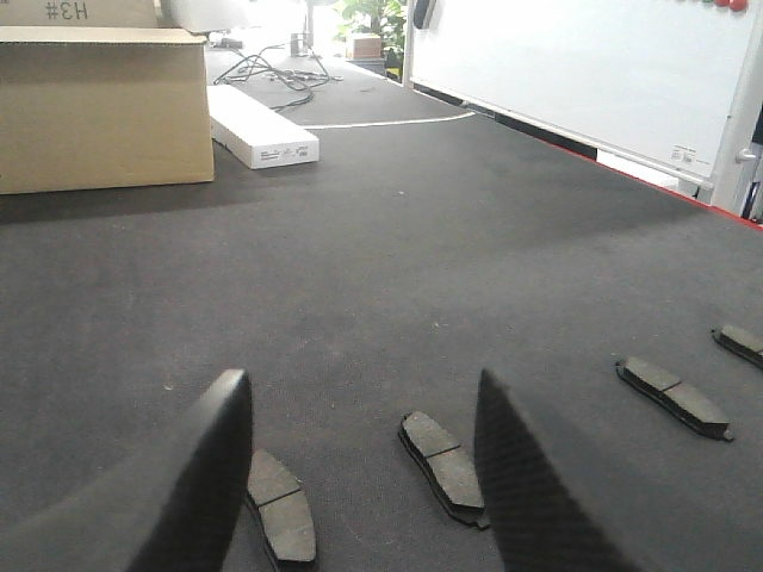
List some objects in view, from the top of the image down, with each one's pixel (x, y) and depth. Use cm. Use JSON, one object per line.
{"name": "black cable", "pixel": [247, 67], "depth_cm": 220.5}
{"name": "whiteboard", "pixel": [651, 82], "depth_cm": 112.0}
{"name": "brown cardboard box", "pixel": [85, 107], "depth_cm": 90.6}
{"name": "white long box", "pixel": [260, 137], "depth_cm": 113.1}
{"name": "gray brake pad", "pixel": [749, 346], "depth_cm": 59.9}
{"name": "gray brake pad", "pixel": [682, 399], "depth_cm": 52.3}
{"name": "gray brake pad", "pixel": [447, 467], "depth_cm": 44.0}
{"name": "gray brake pad", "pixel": [279, 502], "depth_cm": 40.4}

